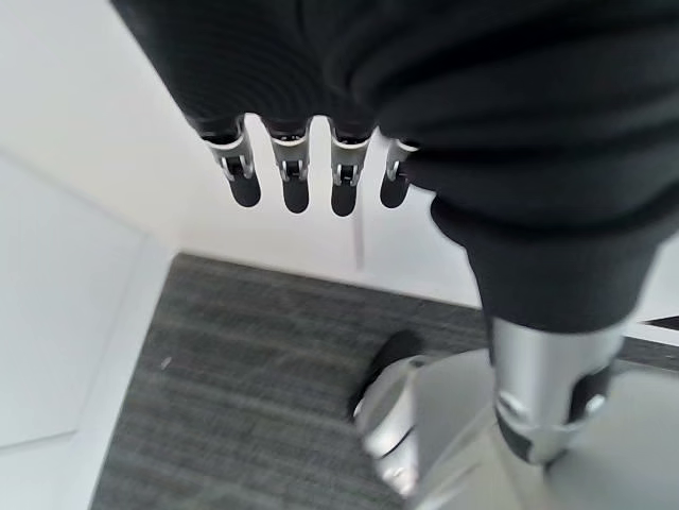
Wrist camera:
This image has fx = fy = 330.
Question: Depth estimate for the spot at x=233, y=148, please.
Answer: 12.7 centimetres

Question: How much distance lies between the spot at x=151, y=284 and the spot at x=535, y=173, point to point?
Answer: 72.0 centimetres

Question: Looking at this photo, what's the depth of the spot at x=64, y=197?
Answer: 45.3 centimetres

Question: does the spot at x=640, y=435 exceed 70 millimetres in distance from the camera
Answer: yep

